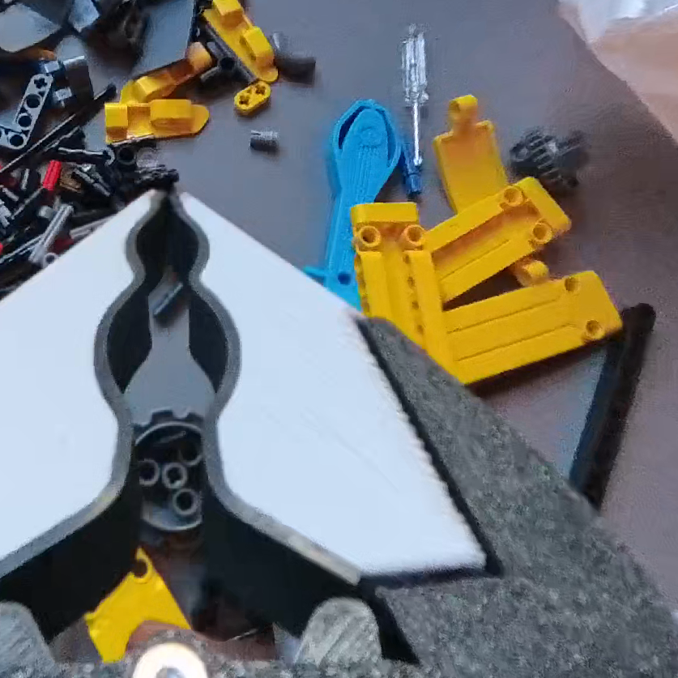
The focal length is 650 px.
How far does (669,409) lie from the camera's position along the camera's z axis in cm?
26.7

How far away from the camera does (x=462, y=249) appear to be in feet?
0.81

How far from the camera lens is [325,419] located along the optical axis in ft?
0.28

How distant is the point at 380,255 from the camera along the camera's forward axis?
0.22m

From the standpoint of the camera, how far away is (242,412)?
0.08m

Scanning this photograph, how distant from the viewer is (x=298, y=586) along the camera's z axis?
0.236 feet
